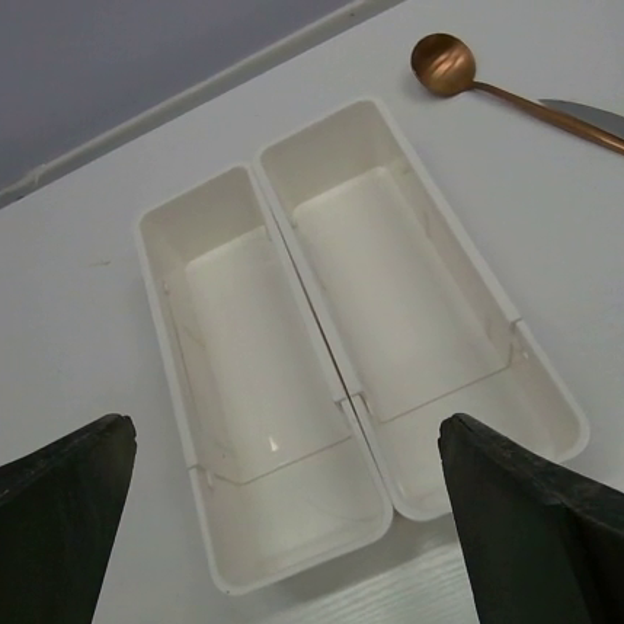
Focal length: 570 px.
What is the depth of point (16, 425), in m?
0.447
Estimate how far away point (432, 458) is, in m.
0.330
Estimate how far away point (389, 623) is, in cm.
30.6
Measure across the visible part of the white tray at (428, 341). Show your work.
Physical span ≈ 9.4 cm
Edges: (327, 340), (487, 269)
Apparent span = sqrt((487 - 327)^2 + (340 - 269)^2) = 175 px
